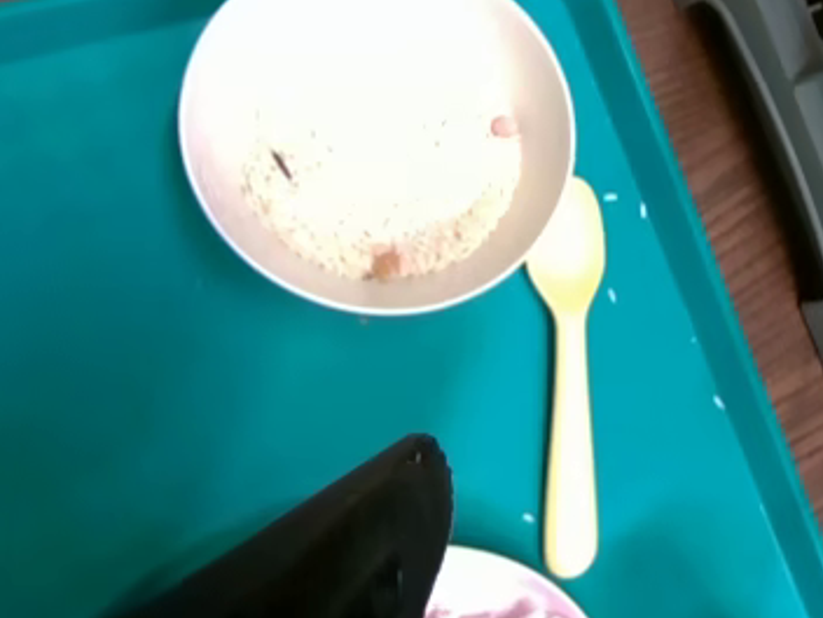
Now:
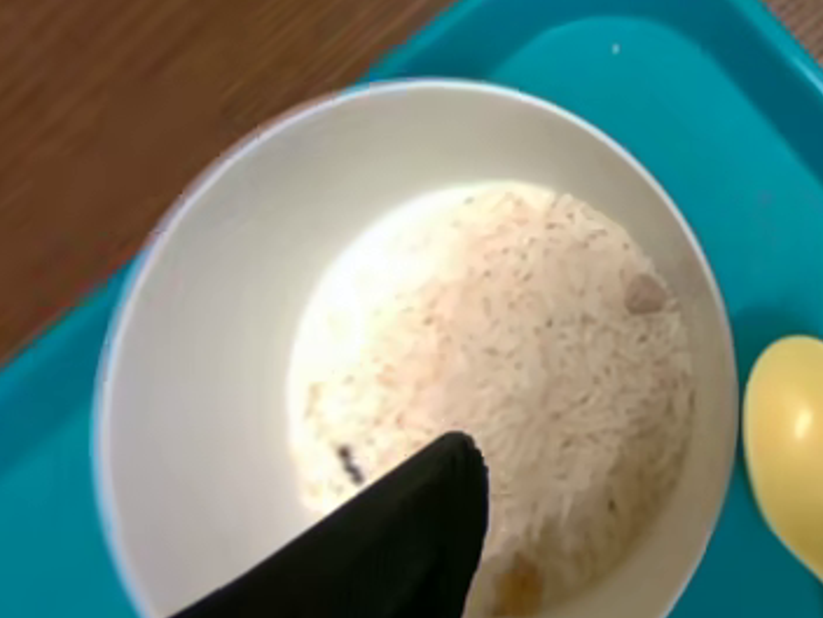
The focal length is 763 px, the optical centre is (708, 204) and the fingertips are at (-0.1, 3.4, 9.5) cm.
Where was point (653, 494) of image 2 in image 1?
[481, 236]
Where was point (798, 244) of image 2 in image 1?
[583, 130]
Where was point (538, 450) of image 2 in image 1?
[422, 190]
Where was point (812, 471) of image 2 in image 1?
[562, 250]
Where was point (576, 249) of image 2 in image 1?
[471, 85]
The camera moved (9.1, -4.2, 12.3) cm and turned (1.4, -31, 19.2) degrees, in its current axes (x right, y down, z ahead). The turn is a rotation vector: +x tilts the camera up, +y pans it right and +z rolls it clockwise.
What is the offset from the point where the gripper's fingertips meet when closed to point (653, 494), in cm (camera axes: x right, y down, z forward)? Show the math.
Match in image 1: (481, 236)
Lens distortion: small
With the camera's turn undone = (481, 236) rotated by (-1.4, 31, -19.2) degrees = (923, 257)
Shift in x = 923 − 653 = 270 px
Pixels from centre = 923 − 708 = 215 px
Depth = (focal length × move right − pixels from centre × move ahead) / shift = (763 × 9.1 − 215 × 12.3) / 270 = (6943.3 − 2644.5) / 270 = 4298.8 / 270 = 15.9 cm
Right of the camera = (x − centre x) × depth / focal length = (653 − 708) × 15.9 / 763 = -1.1 cm
Down from the camera = (y − centre y) × depth / focal length = (494 − 204) × 15.9 / 763 = 6.0 cm
Offset = (right, down, depth) − fingertips = (-1.1, 6.0, 15.9) − (-0.1, 3.4, 9.5) = (-1.0, 2.6, 6.4) cm
Between the fingers? no
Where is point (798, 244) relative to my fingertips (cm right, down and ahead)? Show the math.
Match in image 1: (583, 130)
Lens distortion: small
With the camera's turn undone = (583, 130) rotated by (-1.4, 31, -19.2) degrees = (987, 120)
Shift in x = 987 − 798 = 189 px
Pixels from centre = 987 − 708 = 279 px
Depth = (focal length × move right − pixels from centre × move ahead) / shift = (763 × 9.1 − 279 × 12.3) / 189 = (6943.3 − 3431.7) / 189 = 3511.6 / 189 = 18.6 cm
Right of the camera = (x − centre x) × depth / focal length = (798 − 708) × 18.6 / 763 = 2.2 cm
Down from the camera = (y − centre y) × depth / focal length = (244 − 204) × 18.6 / 763 = 1.0 cm
Offset = (right, down, depth) − fingertips = (2.2, 1.0, 18.6) − (-0.1, 3.4, 9.5) = (2.3, -2.4, 9.1) cm
Between the fingers? no
